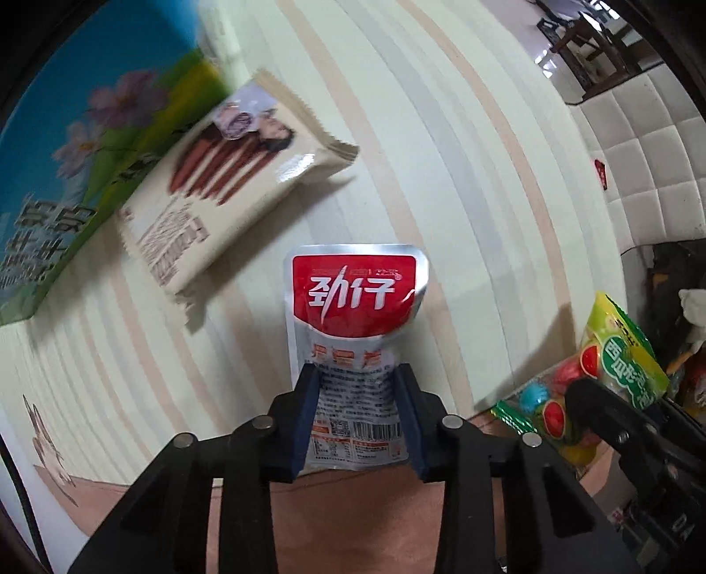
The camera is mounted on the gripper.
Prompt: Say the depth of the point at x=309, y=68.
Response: ~12.9 cm

